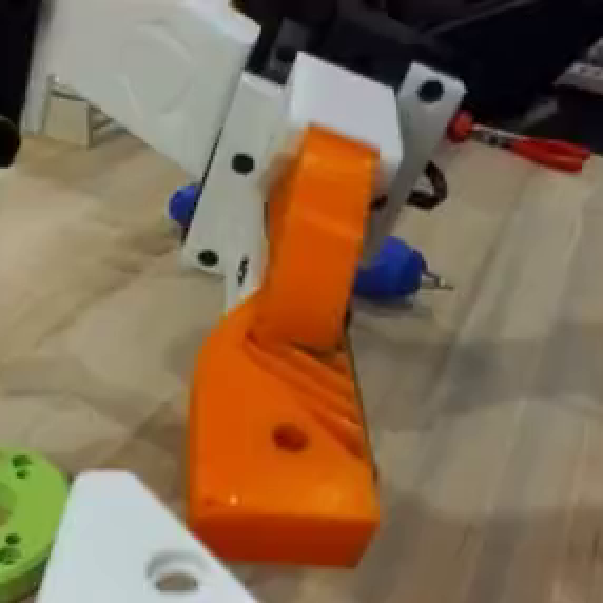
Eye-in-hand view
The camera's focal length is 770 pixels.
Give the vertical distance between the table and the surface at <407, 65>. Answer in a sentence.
Relative to the table, the height of the surface at <407, 65> is 22.5 cm.
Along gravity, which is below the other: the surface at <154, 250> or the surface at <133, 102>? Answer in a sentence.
The one that's lower is the surface at <154, 250>.
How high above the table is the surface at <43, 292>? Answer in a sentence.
The surface at <43, 292> is 0.0 cm above the table.
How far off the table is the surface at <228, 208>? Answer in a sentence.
Relative to the table, the height of the surface at <228, 208> is 17.6 cm.
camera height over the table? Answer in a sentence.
The lens's height over the table is 28.4 cm.
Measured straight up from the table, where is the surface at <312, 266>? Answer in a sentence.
Relative to the table, the height of the surface at <312, 266> is 20.0 cm.
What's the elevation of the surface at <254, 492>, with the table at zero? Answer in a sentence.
The surface at <254, 492> is 17.9 cm above the table.
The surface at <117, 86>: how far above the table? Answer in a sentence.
The surface at <117, 86> is 19.6 cm above the table.
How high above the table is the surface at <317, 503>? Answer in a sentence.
Relative to the table, the height of the surface at <317, 503> is 17.8 cm.
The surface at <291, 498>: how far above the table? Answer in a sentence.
Measured up from the table, the surface at <291, 498> is at 17.9 cm.
